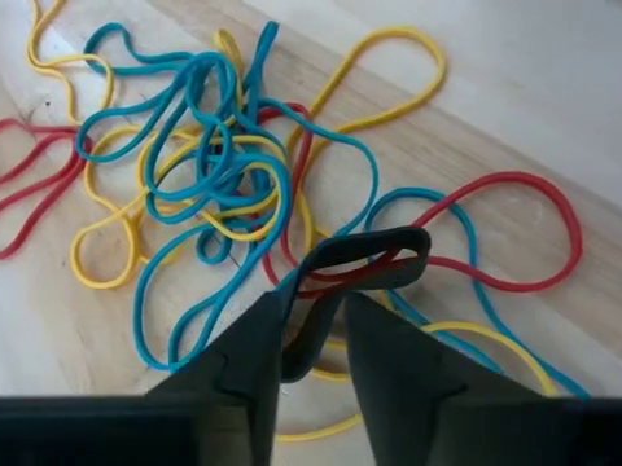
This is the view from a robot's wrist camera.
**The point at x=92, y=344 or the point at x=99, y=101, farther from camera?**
point at x=99, y=101

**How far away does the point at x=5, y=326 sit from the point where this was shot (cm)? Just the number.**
16

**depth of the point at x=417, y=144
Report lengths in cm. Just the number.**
14

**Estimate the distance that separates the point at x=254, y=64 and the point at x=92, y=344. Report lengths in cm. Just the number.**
12

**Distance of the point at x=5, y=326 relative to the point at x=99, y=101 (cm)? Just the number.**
11

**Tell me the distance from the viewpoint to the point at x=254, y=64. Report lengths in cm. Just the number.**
17

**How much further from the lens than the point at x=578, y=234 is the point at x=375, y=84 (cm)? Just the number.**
3

